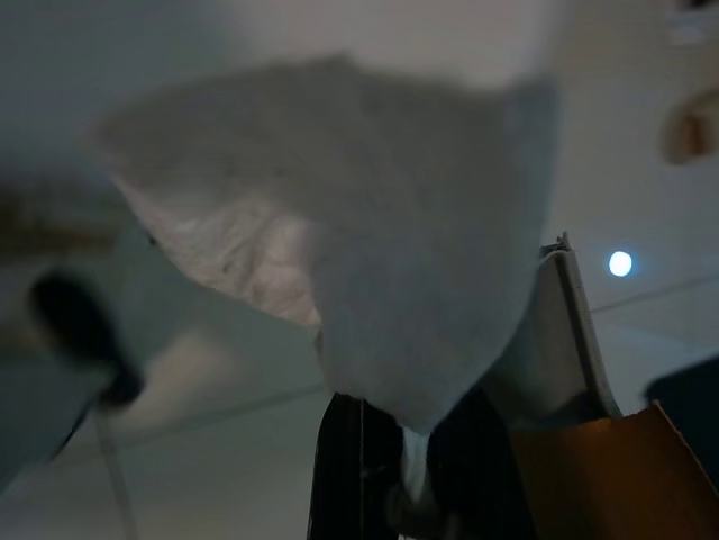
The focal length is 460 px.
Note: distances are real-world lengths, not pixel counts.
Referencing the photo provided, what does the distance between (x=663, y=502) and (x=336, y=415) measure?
7.4 cm

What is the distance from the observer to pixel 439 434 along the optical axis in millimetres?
70

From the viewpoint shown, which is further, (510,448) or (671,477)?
(671,477)

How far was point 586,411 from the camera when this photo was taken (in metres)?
0.111

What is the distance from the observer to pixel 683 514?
9.3 centimetres

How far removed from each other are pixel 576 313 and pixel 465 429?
6.7 cm

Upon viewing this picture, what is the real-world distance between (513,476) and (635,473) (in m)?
0.050

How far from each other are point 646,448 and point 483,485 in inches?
2.32

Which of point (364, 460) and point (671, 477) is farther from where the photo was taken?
point (671, 477)

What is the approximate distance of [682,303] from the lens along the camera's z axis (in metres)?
0.972

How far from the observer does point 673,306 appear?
3.168 feet

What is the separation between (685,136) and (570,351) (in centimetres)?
98.6

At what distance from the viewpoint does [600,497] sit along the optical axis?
0.095 metres

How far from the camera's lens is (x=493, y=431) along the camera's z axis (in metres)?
0.070

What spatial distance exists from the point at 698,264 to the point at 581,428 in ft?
3.415

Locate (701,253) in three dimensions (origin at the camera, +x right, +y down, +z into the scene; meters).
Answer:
(0.694, -0.016, 0.918)

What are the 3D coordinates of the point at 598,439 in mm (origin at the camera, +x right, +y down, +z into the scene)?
(54, 40, 102)

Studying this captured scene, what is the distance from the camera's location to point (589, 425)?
102 millimetres

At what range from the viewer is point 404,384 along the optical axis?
74 millimetres

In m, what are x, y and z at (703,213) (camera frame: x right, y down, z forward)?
(0.674, -0.094, 0.886)
